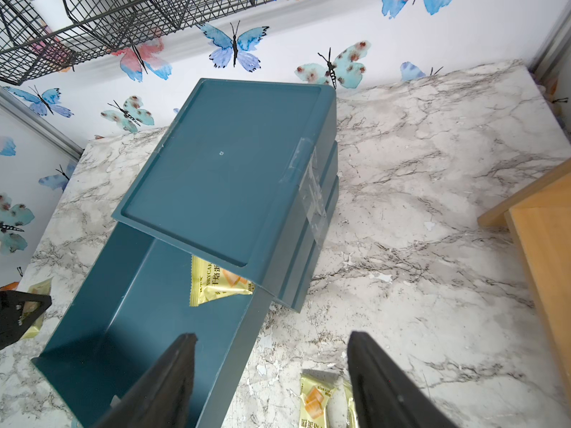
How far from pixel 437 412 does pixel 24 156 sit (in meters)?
0.950

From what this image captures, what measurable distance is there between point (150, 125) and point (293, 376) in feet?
2.235

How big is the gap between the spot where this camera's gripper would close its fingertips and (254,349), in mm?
311

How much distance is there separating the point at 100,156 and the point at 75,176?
0.090m

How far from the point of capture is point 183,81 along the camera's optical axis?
1.797 ft

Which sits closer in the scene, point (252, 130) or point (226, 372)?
point (226, 372)

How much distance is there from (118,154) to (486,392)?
2.826 ft

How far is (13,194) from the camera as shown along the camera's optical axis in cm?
57.6

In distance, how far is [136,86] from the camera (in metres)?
0.557

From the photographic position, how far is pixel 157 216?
23.1 cm

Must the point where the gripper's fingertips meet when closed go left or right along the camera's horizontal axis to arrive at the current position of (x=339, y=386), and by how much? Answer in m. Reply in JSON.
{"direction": "right", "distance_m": 0.078}

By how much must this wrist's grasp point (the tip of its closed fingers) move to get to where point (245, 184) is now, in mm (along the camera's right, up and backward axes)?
(-31, 76, -129)

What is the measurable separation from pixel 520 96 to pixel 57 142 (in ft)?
3.695

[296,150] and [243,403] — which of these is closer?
[296,150]

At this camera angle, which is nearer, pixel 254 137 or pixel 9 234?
pixel 254 137

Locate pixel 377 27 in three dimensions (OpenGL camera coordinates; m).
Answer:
(0.168, 0.322, -0.458)

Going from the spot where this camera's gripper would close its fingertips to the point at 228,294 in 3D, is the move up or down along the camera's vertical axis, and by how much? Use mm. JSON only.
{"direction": "down", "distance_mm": 27}

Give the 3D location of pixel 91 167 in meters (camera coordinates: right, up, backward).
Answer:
(-0.560, 0.125, -0.644)

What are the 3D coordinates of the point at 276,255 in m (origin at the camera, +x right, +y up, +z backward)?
(-0.008, -0.033, -0.202)

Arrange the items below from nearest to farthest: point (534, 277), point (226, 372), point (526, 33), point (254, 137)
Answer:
point (226, 372) → point (254, 137) → point (534, 277) → point (526, 33)

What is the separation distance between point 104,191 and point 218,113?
50.9 cm

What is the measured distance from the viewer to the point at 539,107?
445 mm

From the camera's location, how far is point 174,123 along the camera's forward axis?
28.0 cm

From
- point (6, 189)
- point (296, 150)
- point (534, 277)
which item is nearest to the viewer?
point (296, 150)

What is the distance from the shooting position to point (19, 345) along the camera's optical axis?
452 millimetres

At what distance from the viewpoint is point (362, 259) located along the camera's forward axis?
0.395 metres

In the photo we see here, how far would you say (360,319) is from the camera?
359 millimetres
